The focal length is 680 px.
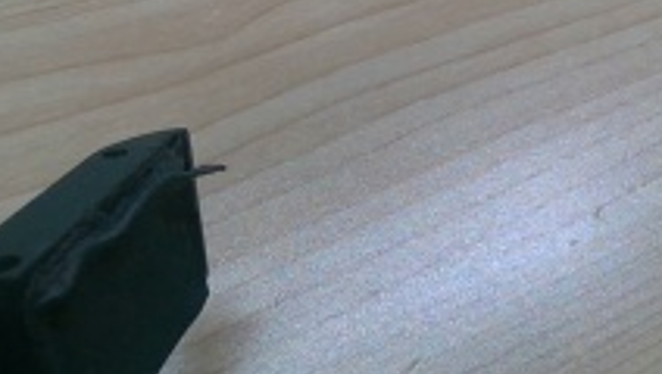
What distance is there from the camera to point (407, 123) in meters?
0.14

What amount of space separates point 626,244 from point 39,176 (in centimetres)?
11.2

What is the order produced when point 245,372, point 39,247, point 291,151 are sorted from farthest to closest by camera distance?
1. point 291,151
2. point 245,372
3. point 39,247

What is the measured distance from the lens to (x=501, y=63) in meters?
0.15

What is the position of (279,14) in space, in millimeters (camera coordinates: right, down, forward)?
(-11, -39, 157)

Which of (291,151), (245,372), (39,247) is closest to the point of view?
(39,247)

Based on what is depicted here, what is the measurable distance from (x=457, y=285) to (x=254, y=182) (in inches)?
1.71

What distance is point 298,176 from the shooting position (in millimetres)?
135

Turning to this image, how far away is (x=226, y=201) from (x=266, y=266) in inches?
0.61

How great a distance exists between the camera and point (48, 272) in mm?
70

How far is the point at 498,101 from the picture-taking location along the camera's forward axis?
0.15 m

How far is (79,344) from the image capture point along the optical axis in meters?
0.07

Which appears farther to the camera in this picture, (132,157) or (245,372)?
(245,372)

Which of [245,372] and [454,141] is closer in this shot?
[245,372]

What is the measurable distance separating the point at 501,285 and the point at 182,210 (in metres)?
0.06

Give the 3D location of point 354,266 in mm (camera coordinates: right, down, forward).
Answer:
(5, 15, 126)

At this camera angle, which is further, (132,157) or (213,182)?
(213,182)

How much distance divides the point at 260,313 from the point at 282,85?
0.05 metres

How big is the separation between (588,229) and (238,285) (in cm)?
6.8

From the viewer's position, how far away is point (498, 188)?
13.5cm

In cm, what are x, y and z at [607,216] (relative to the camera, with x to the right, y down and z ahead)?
(5.7, 0.6, 13.2)

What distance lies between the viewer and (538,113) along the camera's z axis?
0.14 m

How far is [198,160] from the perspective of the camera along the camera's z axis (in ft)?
0.45
